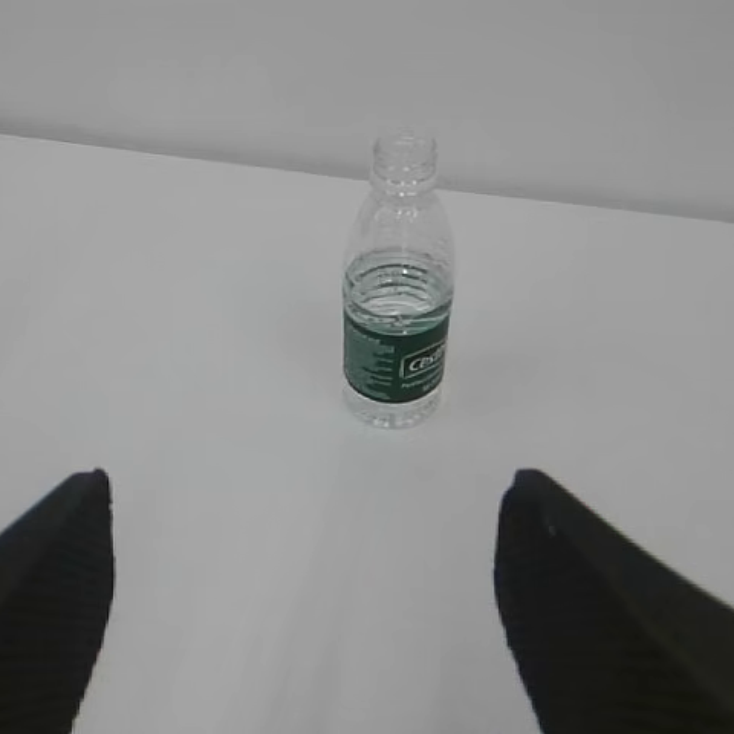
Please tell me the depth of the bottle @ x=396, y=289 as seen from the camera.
0.376 m
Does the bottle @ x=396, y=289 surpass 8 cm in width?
no
